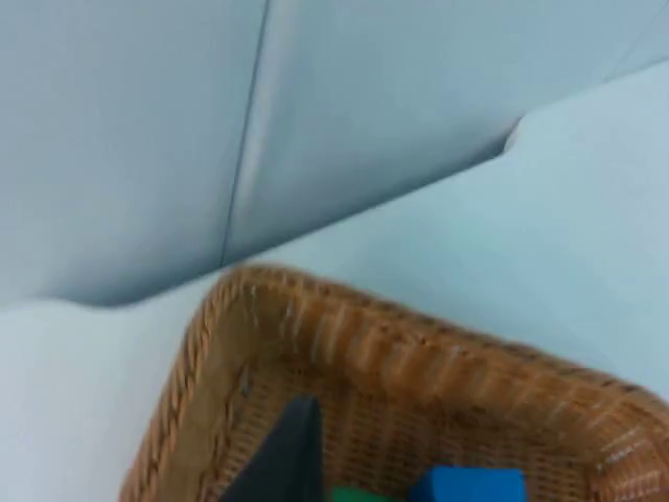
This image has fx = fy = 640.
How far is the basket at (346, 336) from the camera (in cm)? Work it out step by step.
True size ≈ 26.1 cm
Edge pixels: (166, 383), (627, 383)
Size in the image = 627 − 166 = 461 px
Depth = focal length × true size ÷ size in the image = 640 × 26.1 ÷ 461 = 36.2 cm
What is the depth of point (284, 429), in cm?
10.0
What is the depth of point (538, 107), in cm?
57.7
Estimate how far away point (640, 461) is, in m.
0.38
